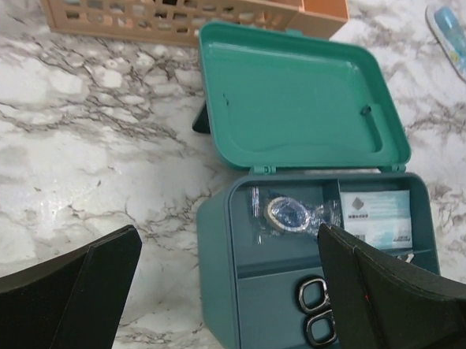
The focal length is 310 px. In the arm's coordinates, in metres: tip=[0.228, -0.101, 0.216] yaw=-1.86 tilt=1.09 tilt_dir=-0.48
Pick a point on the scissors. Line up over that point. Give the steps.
Scissors: at (320, 310)
Going straight down, the gripper lands at: (171, 241)
Error right in the image ≈ 0.118 m
Error up in the image ≈ -0.062 m
Image right, in the arm's axes = (cos(yaw), sin(yaw)) = (cos(-1.86), sin(-1.86)) = (-0.285, -0.958)
Image up, in the arm's axes = (-sin(yaw), cos(yaw)) = (0.958, -0.285)
Move = error right · image right + error up · image up = 0.118 · (-0.285, -0.958) + (-0.062) · (0.958, -0.285) = (-0.093, -0.095) m
Goal = tip + move = (0.228, -0.101) + (-0.093, -0.095) = (0.135, -0.196) m
Distance to move = √((-0.093)² + (-0.095)²) = 0.133 m
Lined up before moving (within 0.02 m)? 0.133 ≥ 0.02, so no
